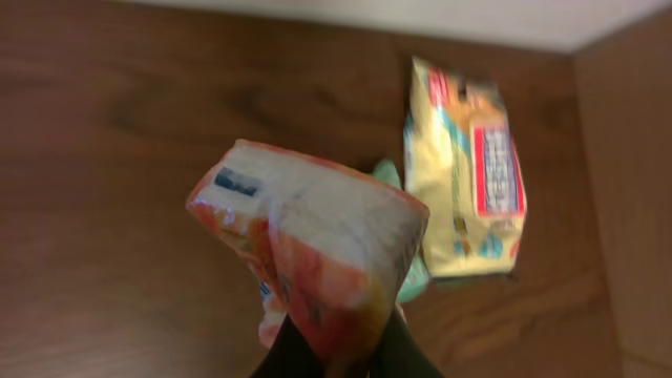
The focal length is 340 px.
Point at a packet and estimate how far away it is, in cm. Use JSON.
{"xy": [463, 168], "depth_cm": 32.7}
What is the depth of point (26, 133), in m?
0.234
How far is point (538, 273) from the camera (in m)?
0.407
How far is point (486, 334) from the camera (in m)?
0.368
